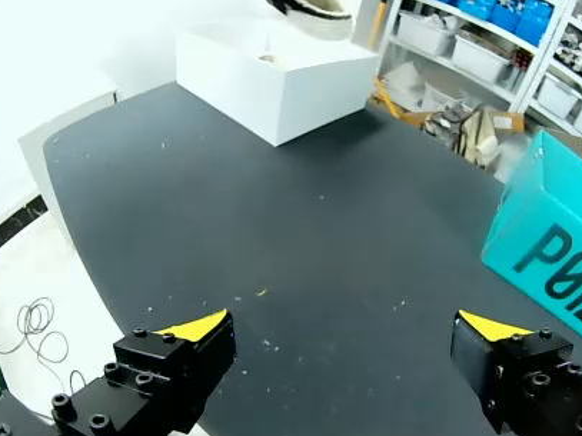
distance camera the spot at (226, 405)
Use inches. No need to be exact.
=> 10 inches
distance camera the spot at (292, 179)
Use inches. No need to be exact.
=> 18 inches
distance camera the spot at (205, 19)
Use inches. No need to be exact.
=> 52 inches
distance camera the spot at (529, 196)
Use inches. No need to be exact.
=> 12 inches
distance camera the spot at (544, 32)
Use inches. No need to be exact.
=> 45 inches
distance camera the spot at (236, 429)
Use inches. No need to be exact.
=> 9 inches
